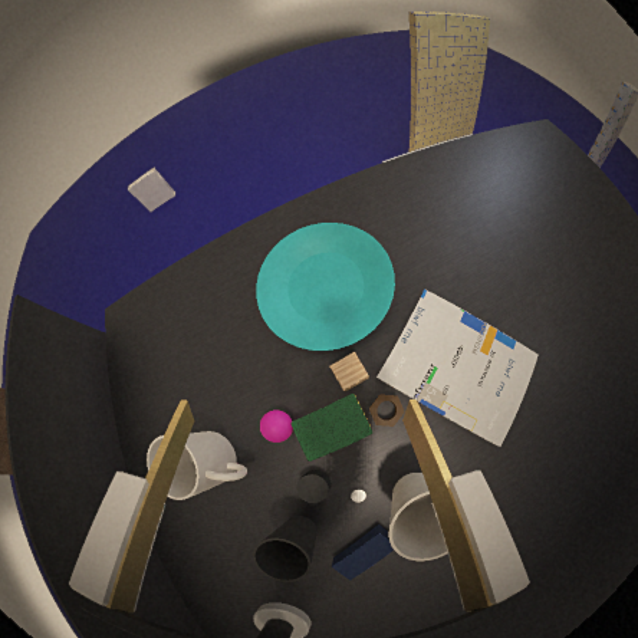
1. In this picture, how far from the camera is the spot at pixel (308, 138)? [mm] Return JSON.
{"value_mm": 1696}
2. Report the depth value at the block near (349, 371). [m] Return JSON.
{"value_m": 0.316}
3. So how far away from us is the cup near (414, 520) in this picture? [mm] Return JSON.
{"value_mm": 246}
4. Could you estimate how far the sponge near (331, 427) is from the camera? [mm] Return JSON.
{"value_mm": 301}
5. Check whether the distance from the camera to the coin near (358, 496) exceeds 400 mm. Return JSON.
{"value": false}
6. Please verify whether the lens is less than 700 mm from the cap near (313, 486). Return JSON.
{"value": true}
